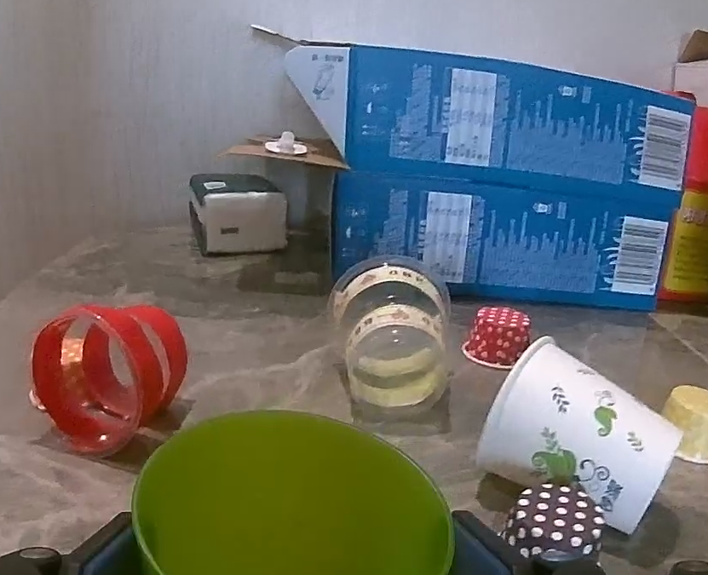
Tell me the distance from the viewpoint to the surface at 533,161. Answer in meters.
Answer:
About 0.520 m.
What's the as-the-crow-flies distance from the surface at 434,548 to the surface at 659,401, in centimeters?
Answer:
About 32.7 cm.
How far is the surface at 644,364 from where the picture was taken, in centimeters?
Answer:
About 45.0 cm.
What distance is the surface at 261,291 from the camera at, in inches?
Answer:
About 21.4 in.
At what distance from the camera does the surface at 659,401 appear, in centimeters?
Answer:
About 39.2 cm.
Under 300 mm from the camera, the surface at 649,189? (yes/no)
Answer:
No.
